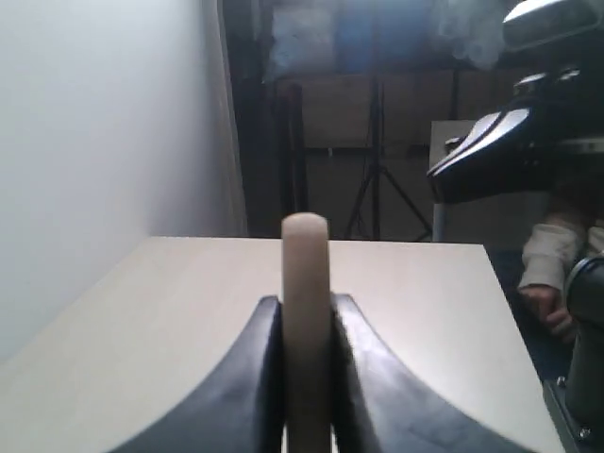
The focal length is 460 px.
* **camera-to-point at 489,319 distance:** 674 mm
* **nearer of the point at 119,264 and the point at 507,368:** The point at 507,368
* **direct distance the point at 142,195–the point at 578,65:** 880 mm
